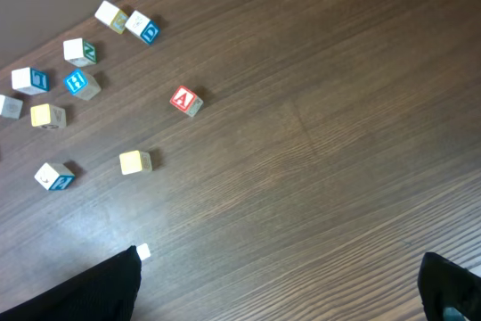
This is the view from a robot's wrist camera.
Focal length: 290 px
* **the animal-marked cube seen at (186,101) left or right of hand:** left
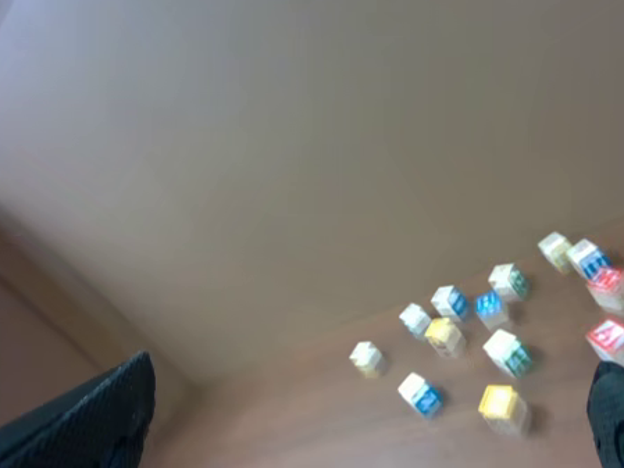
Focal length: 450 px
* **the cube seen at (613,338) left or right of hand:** right
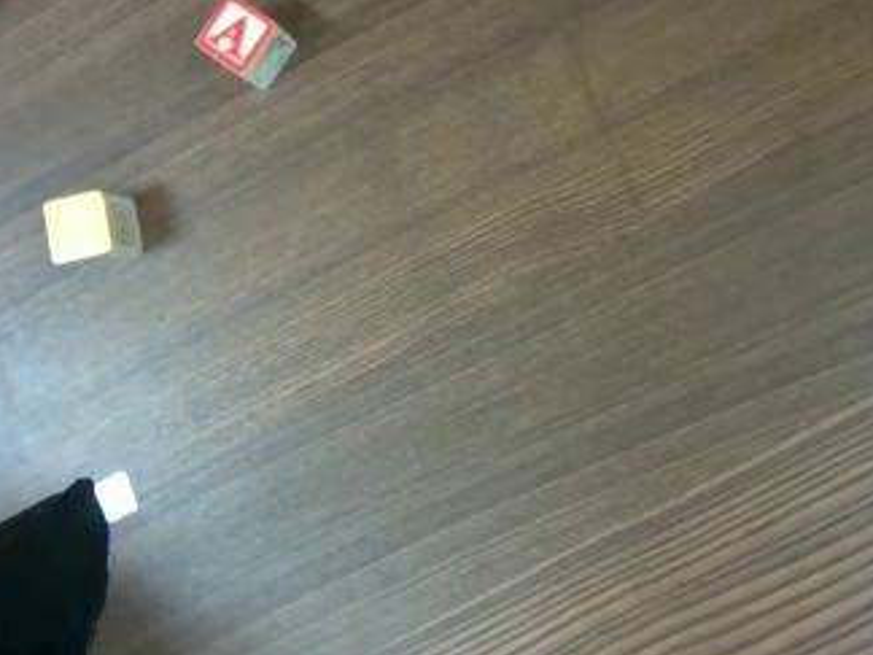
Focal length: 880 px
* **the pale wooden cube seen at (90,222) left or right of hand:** left
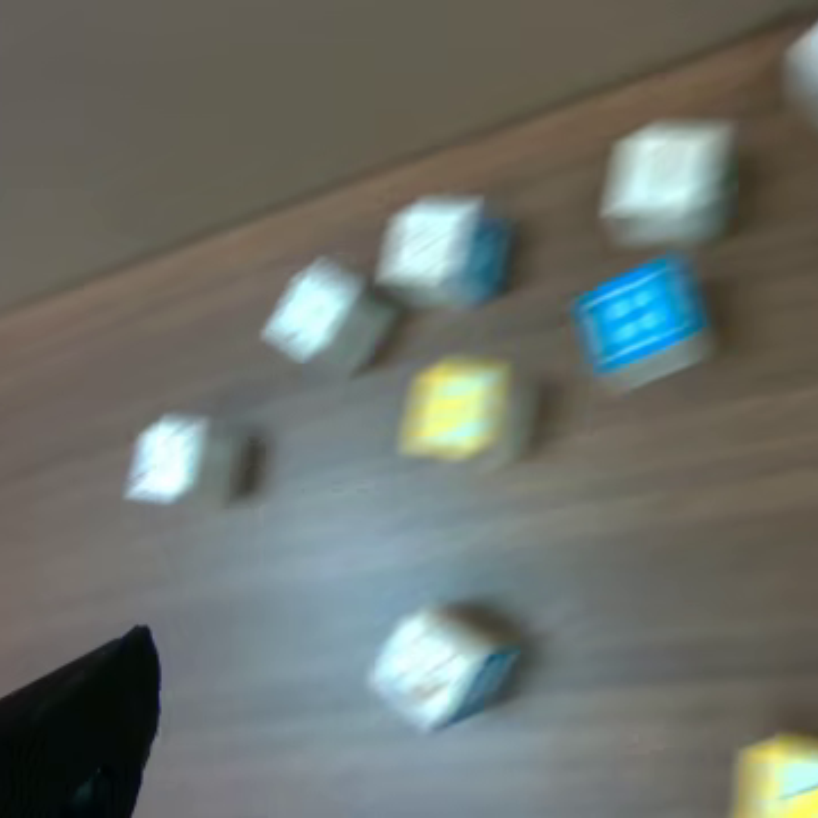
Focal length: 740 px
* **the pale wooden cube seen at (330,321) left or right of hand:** left
